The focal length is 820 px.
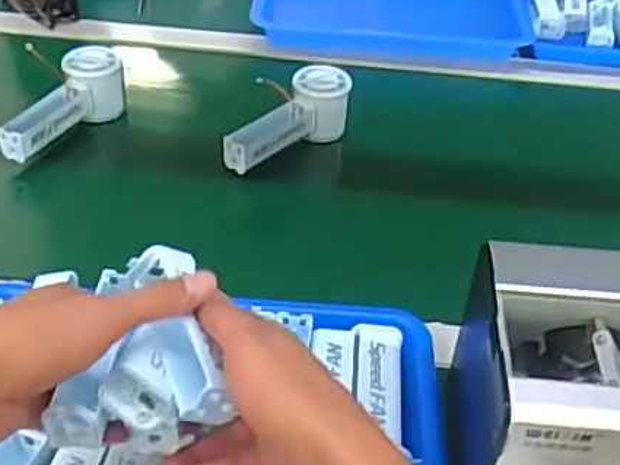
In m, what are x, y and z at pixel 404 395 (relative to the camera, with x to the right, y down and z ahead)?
(0.062, 0.107, 0.537)

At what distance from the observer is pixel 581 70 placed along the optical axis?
0.961 meters

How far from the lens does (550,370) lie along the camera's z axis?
1.638 feet

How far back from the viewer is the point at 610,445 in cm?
38.7

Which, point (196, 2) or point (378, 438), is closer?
point (378, 438)

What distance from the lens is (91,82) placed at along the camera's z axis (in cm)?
79.5

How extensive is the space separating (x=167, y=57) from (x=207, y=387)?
111.3 cm

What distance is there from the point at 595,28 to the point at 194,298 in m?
0.734

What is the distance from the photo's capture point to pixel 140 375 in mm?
418

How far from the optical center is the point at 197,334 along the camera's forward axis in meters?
0.421

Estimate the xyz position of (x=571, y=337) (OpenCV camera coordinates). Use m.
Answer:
(0.152, 0.061, 0.475)

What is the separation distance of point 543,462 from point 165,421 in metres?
0.194

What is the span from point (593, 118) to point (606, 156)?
5.1 cm

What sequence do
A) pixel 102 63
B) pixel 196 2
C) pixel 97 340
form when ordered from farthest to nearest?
1. pixel 196 2
2. pixel 102 63
3. pixel 97 340

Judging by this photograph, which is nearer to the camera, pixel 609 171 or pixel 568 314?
pixel 568 314

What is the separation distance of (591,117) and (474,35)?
184 mm

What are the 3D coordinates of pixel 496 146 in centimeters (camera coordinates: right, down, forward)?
(23.9, -11.0, 104.3)

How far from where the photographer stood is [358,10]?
40.49 inches

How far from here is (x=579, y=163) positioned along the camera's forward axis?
3.400 feet

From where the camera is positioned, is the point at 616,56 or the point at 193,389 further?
the point at 616,56

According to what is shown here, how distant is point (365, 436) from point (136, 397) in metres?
0.131

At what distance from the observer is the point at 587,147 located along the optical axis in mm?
1031

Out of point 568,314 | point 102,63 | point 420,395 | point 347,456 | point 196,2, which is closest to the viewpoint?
point 347,456
